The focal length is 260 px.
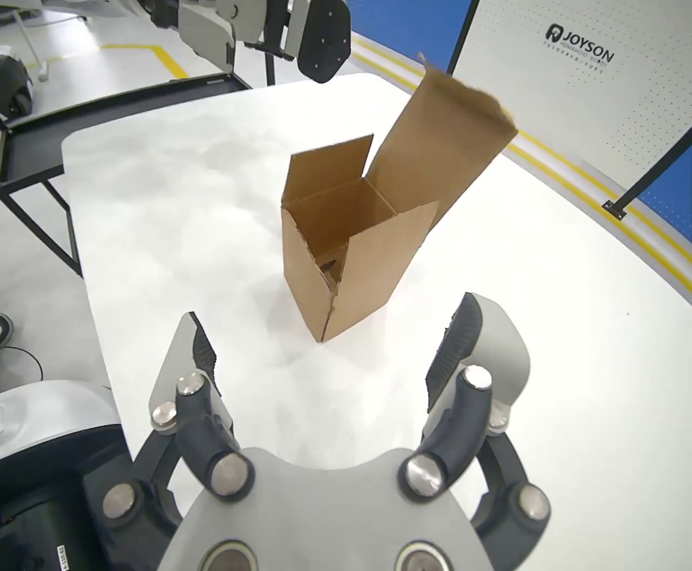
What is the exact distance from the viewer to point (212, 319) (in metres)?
0.231

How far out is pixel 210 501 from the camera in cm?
5.7

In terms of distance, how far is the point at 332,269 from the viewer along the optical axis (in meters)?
0.263

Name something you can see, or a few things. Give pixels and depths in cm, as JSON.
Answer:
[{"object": "white perforated panel", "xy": [541, 98], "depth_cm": 155.4}]

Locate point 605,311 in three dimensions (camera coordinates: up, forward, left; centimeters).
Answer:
(-2.3, 28.3, -31.6)

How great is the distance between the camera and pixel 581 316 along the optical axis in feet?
0.907

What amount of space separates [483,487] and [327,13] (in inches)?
14.76

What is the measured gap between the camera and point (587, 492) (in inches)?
7.48

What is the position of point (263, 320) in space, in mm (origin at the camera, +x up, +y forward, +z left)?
(-28, 235, 63)

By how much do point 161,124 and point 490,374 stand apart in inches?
20.07

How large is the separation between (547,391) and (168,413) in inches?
11.48

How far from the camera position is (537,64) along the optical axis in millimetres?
1465

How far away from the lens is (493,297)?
0.275 m

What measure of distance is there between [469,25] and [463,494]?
254.3cm

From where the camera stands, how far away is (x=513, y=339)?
0.078m

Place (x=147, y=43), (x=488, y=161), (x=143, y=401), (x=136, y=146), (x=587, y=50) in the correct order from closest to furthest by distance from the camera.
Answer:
1. (x=488, y=161)
2. (x=143, y=401)
3. (x=136, y=146)
4. (x=587, y=50)
5. (x=147, y=43)

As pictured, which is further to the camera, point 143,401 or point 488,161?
point 143,401

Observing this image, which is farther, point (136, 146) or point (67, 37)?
point (67, 37)
